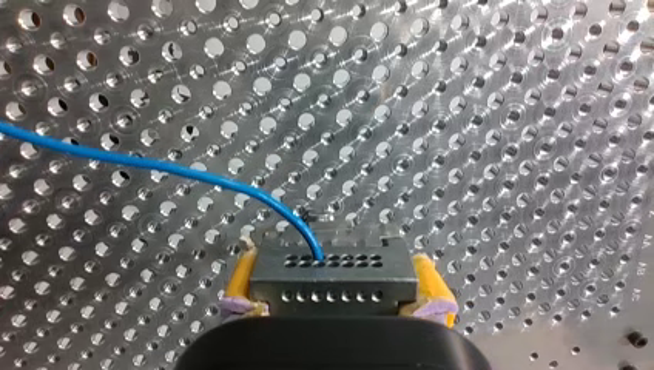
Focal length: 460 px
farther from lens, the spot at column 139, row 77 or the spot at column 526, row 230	the spot at column 526, row 230
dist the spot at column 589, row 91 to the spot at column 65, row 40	26.6cm
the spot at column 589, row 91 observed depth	25.0cm
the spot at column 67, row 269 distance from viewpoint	26.4cm
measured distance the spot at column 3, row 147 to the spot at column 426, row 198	22.4cm
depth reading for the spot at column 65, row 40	21.8cm
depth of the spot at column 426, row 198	26.7cm
